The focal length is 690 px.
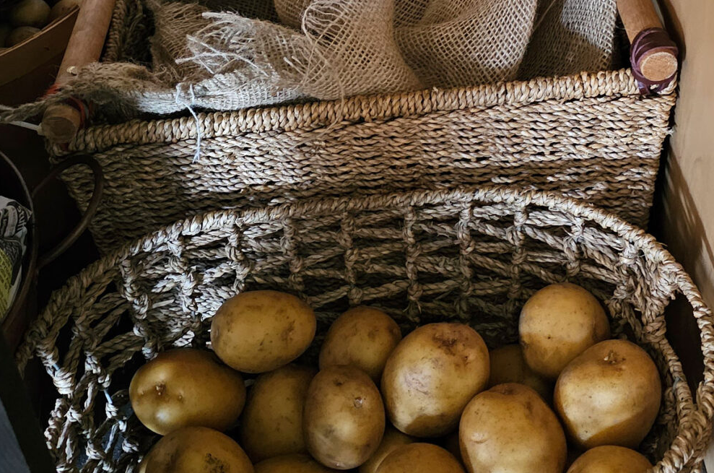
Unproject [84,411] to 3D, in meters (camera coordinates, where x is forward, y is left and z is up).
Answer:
(0.67, 0.26, -0.17)

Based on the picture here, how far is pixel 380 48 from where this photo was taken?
0.70 metres

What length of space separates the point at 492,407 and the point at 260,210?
0.94 feet

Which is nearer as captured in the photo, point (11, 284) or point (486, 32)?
point (11, 284)

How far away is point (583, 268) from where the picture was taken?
71 cm

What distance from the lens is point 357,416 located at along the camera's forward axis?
0.61m

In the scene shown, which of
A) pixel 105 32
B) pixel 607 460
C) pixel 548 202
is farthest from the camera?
pixel 105 32

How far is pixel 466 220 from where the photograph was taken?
706 millimetres

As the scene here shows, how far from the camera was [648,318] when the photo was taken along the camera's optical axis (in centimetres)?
66

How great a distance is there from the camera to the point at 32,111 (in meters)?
0.64

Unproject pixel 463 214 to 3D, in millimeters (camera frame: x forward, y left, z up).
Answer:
(703, -109, 22)

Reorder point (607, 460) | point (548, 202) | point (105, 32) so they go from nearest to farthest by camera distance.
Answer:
point (607, 460)
point (548, 202)
point (105, 32)

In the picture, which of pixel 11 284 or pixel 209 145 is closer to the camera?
pixel 11 284

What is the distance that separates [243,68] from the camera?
66 centimetres

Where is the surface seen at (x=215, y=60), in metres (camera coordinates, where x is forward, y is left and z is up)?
(0.70, 0.14, 0.18)

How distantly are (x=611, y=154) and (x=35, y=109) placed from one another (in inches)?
22.7

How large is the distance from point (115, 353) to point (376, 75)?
48 cm

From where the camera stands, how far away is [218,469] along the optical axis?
0.59 metres

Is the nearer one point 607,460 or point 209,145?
point 607,460

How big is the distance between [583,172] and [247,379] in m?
0.43

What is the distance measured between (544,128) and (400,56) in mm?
170

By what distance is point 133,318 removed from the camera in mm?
732

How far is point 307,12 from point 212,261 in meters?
0.28
